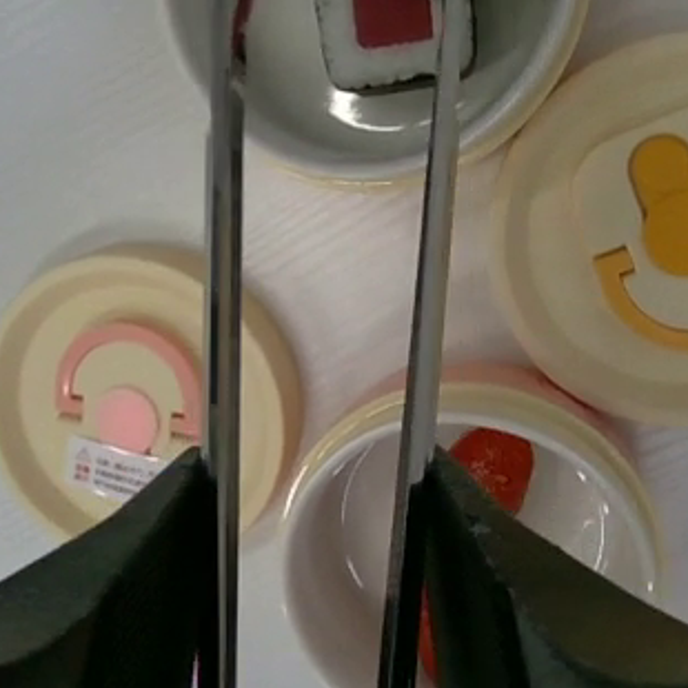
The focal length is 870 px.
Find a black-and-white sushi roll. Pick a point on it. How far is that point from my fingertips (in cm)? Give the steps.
Where the fingertips would meet: pixel (313, 458), depth ≈ 14.9 cm
Black-and-white sushi roll: pixel (378, 21), depth ≈ 23.5 cm
Forward = object depth − fingertip depth = 23.5 − 14.9 = 8.6 cm
Right of the fingertips ≈ 1.5 cm
Down from the fingertips ≈ -10.7 cm
Distance = √(forward² + right² + down²) = √(8.6² + 1.5² + (-10.7)²) = 13.8 cm
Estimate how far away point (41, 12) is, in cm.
29.3
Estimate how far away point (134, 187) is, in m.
0.300
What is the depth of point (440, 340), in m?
0.284
